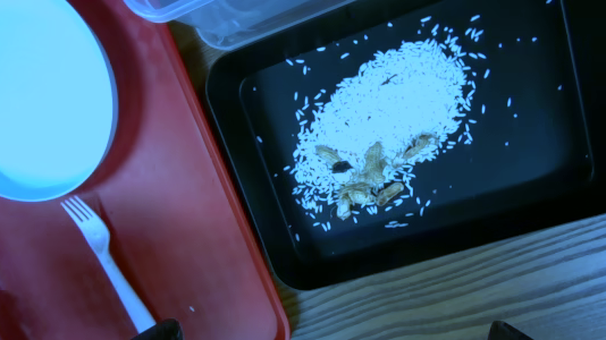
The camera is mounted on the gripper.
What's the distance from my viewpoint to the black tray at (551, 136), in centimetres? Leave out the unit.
27.8
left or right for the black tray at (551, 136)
right
